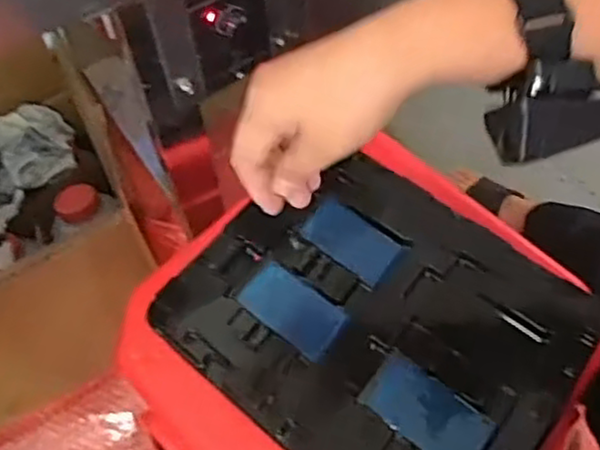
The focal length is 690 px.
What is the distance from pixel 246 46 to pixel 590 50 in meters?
0.27

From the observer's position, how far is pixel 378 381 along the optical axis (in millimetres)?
510

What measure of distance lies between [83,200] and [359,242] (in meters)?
0.42

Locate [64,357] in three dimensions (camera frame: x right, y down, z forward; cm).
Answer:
(-29.9, 16.1, 93.7)

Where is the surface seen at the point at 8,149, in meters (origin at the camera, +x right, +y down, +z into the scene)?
(-0.374, -0.102, 0.901)

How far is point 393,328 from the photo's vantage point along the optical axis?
532 mm

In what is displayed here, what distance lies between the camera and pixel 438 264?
553 millimetres

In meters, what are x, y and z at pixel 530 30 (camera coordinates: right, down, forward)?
(0.114, -0.096, 0.325)

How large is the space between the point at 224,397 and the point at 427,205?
8.55 inches

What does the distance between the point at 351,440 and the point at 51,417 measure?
2.128 ft

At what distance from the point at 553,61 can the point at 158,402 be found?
1.221 feet

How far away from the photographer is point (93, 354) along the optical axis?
94.7 centimetres

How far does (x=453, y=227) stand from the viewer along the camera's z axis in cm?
56.5

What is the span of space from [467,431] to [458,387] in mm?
30

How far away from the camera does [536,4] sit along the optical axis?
326 millimetres

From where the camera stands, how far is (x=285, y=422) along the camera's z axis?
1.650 feet

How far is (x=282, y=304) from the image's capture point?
1.779ft

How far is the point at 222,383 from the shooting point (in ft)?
1.71
